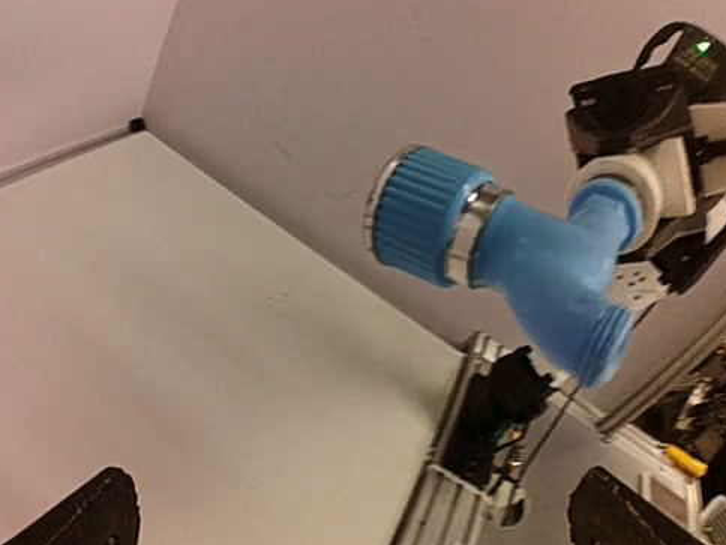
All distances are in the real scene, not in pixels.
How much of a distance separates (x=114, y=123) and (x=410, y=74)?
56.1 cm

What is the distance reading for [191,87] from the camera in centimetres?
84.3

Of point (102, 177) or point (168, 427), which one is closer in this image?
point (168, 427)

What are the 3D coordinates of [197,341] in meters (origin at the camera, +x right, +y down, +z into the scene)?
(-0.206, 0.088, 0.613)

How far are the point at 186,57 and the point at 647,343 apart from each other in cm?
93.0

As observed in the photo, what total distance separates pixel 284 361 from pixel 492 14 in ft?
1.787

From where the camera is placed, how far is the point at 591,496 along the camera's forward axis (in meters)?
0.088

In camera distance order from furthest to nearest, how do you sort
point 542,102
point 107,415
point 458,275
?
point 542,102 > point 107,415 > point 458,275

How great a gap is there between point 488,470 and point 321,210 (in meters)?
0.487

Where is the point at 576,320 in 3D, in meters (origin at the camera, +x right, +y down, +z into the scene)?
(0.049, 0.012, 0.111)

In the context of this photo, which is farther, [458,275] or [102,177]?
[102,177]

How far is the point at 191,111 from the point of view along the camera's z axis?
0.862m

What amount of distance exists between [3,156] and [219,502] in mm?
598

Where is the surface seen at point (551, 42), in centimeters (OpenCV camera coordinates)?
(25.5, -30.5, 60.7)

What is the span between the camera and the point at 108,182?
0.735 meters

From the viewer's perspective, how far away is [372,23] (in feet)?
2.254

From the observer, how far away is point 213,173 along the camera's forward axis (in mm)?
881

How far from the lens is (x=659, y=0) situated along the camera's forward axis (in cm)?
52.3

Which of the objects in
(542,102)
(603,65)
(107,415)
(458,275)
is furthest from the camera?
(542,102)

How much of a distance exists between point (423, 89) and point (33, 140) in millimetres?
620

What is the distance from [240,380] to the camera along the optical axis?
1.981ft

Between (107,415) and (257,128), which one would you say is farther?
(257,128)

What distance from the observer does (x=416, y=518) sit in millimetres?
559
